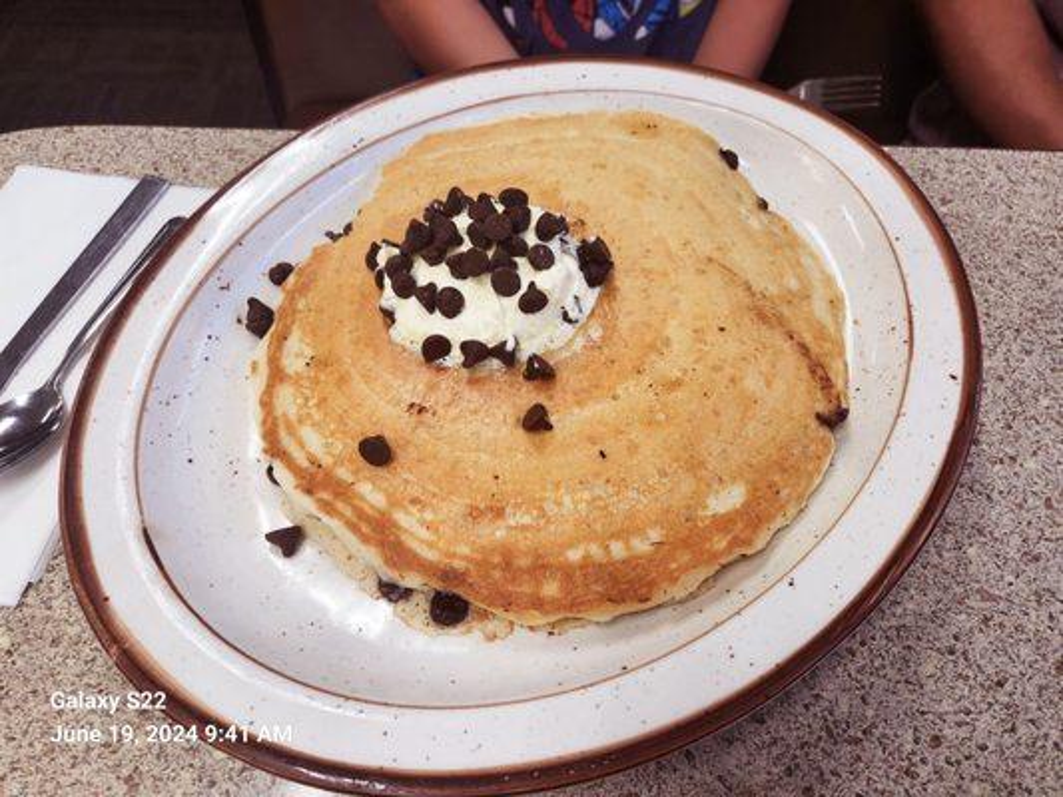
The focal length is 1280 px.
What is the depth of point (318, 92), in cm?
64.3
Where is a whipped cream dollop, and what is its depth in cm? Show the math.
Pixel: (487, 279)
Endpoints: (379, 287), (609, 271)
Size in pixels = √((609 − 379)² + (287 − 271)²) = 231 px
True size ≈ 7.2 cm
Distance from the camera = focal length × true size / size in pixels = 1280 × 7.2 / 231 = 39.9 cm
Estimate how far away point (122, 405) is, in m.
0.413
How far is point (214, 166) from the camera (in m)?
0.532
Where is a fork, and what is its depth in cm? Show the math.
Pixel: (840, 92)
Endpoints: (788, 92), (880, 92)
Size in pixels = 880 − 788 = 92 px
True size ≈ 4.2 cm
Distance from the camera = focal length × true size / size in pixels = 1280 × 4.2 / 92 = 58.4 cm
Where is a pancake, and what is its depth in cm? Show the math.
Pixel: (619, 399)
Endpoints: (276, 467), (842, 303)
Size in pixels = √((842 − 276)² + (467 − 303)²) = 589 px
True size ≈ 18.1 cm
Distance from the camera = focal length × true size / size in pixels = 1280 × 18.1 / 589 = 39.3 cm
